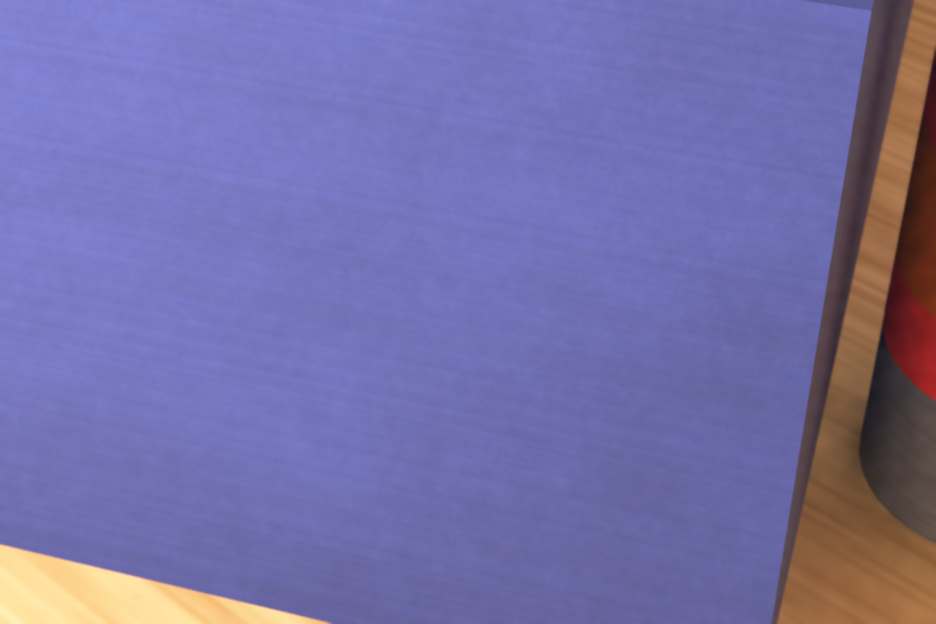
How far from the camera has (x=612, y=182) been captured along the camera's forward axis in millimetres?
292

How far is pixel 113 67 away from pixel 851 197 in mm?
135

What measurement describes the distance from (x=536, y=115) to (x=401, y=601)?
132 millimetres

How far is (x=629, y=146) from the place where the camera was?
0.29 meters

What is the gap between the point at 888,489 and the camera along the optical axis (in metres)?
0.41

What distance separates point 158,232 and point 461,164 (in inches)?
2.53

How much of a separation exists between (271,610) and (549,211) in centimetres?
13.7

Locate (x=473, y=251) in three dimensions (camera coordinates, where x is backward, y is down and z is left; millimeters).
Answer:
(-310, -10, -1)

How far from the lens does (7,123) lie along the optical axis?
1.061ft

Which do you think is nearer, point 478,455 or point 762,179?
point 762,179

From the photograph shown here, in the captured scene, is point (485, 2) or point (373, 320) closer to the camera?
point (485, 2)

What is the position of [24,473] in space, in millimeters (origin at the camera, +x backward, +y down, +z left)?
(-389, 35, 95)

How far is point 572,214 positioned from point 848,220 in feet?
0.23

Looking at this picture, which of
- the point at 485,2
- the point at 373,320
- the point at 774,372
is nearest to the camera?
the point at 485,2

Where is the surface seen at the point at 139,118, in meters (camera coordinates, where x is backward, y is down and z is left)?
(-0.313, -0.034, 0.057)

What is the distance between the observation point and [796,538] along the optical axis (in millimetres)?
409

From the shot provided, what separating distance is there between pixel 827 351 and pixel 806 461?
0.95 inches

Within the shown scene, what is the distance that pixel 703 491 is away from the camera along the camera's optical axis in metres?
0.33

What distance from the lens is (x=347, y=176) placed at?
0.31 metres

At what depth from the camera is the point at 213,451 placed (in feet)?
1.20

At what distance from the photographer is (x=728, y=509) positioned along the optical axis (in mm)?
333

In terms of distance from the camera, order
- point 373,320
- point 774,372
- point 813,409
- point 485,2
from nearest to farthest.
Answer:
1. point 485,2
2. point 774,372
3. point 373,320
4. point 813,409
